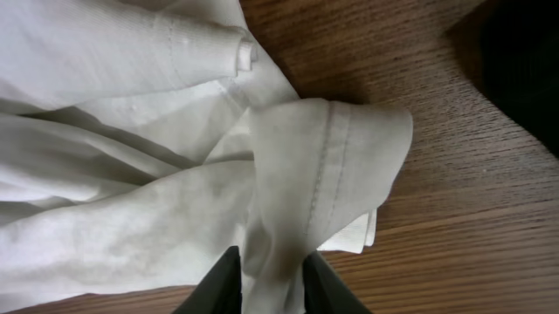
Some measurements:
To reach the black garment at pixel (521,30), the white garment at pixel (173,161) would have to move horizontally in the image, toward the right.
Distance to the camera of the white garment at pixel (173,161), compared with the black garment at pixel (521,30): farther.
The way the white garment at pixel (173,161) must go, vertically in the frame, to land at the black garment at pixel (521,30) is up.
